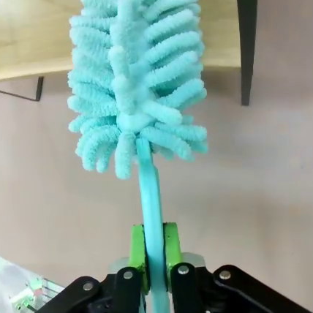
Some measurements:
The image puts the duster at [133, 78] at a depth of 12.0 cm.
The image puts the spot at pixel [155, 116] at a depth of 12.2 cm.
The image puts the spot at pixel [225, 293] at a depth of 9.2 cm.
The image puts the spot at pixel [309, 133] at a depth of 31.9 cm.
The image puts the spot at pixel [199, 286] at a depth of 9.3 cm.
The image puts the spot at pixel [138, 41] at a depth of 12.0 cm.
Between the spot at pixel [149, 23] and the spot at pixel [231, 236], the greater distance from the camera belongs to the spot at pixel [231, 236].
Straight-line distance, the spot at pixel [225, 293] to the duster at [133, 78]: 10.1 cm.
